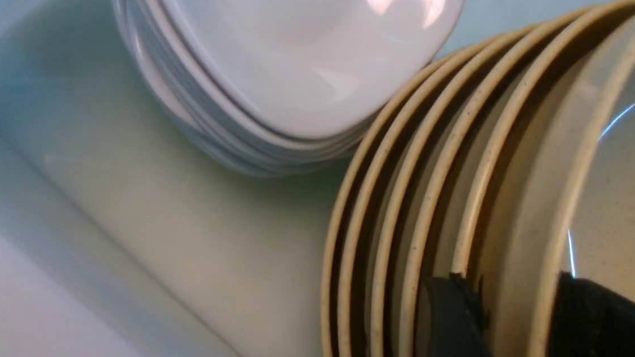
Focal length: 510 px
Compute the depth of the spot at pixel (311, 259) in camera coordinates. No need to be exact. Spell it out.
eleven inches
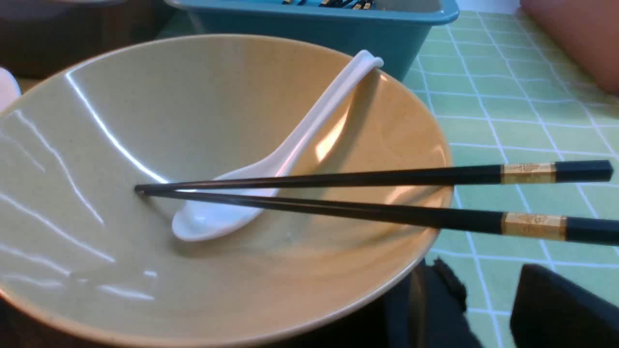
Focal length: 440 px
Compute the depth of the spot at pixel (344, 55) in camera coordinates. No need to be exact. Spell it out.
ten inches
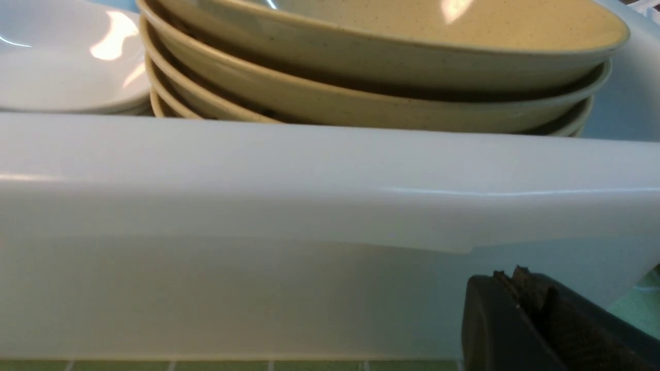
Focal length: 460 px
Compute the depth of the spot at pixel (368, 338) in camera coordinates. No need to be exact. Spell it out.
nine inches
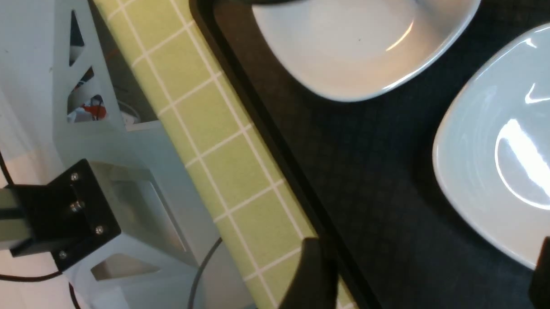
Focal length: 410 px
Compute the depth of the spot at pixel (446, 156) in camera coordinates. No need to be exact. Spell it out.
ten inches
